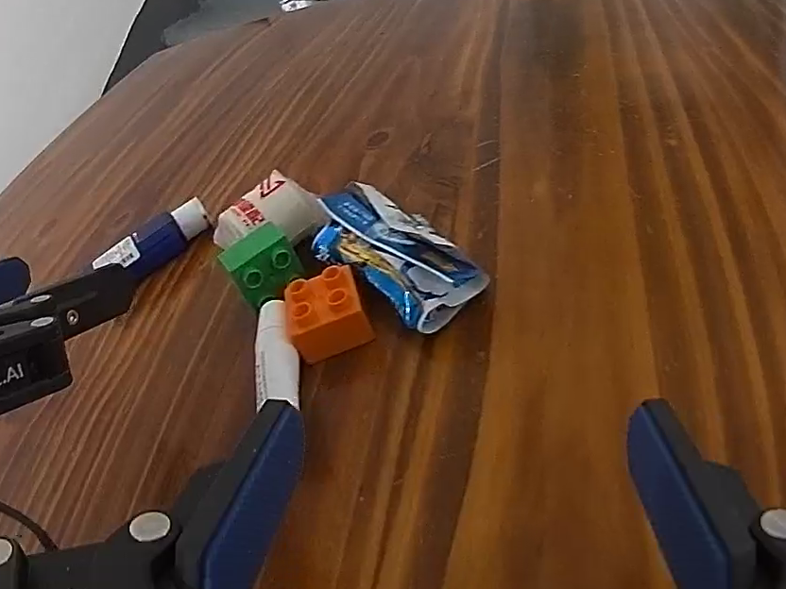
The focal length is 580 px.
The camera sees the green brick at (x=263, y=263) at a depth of 25.5 cm.
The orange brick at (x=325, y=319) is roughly 3.2 cm across.
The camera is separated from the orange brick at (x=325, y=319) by 22.9 cm.
